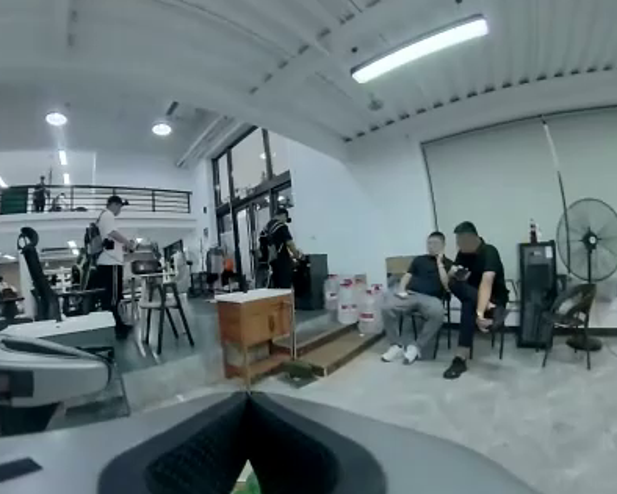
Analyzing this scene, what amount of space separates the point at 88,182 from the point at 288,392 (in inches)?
331.60

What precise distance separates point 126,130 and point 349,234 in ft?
22.262

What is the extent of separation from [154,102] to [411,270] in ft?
21.581

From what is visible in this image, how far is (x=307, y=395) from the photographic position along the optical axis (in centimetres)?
156.6

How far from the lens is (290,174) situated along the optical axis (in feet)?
16.420

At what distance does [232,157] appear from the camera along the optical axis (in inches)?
255.70

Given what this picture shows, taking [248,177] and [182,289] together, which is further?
[248,177]

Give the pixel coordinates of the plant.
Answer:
(249, 493)

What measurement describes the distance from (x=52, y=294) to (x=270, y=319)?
1.636 meters

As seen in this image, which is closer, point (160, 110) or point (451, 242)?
point (451, 242)

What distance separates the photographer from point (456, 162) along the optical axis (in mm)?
3063

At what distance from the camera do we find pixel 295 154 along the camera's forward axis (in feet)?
15.054

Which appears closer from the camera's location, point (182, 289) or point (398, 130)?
point (182, 289)

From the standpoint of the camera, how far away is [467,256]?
6.937ft

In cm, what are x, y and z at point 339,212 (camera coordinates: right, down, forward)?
(51.2, -57.5, 404.9)

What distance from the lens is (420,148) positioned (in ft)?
10.752

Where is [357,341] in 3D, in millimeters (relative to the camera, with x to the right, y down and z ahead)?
(572, 1018, 2525)

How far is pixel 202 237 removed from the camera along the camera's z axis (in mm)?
6732
